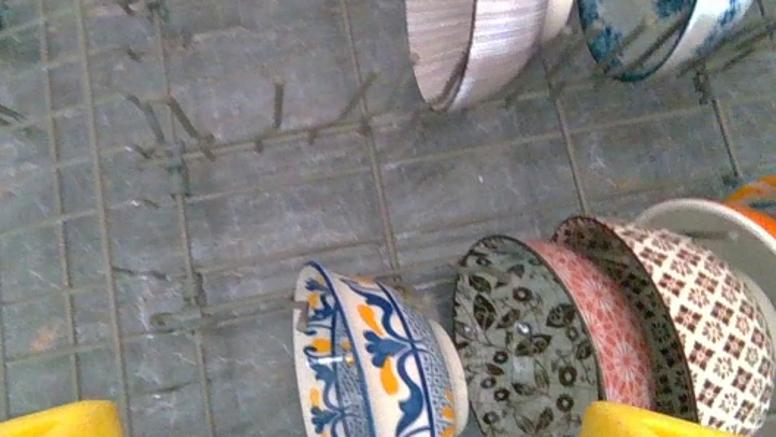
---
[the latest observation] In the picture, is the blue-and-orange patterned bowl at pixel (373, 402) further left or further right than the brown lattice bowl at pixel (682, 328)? Left.
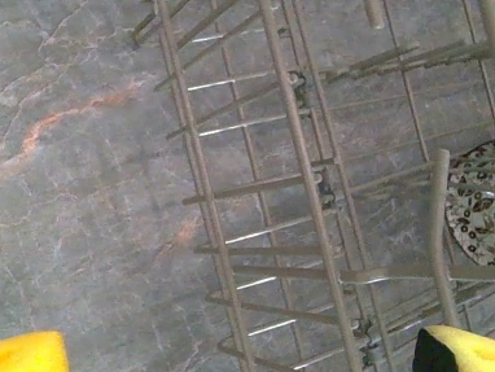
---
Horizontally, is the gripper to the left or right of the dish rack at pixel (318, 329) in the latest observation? Left.
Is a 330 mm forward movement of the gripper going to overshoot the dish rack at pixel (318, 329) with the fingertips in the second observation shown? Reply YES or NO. YES.
